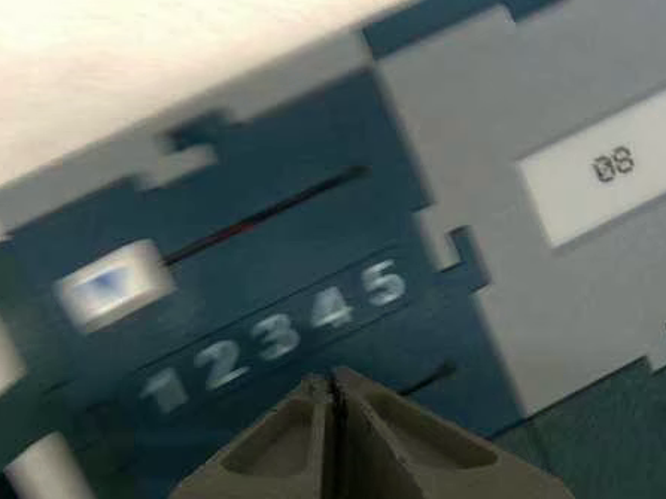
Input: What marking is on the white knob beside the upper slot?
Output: A blue triangle
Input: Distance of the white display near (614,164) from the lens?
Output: Estimated at 17.4cm.
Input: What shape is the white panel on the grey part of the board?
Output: It looks rectangular, with part of it cut off by the edge of the photo.
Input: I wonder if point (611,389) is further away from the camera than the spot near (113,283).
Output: yes
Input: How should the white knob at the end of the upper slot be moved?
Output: Grip it gently and slide it along the slot.
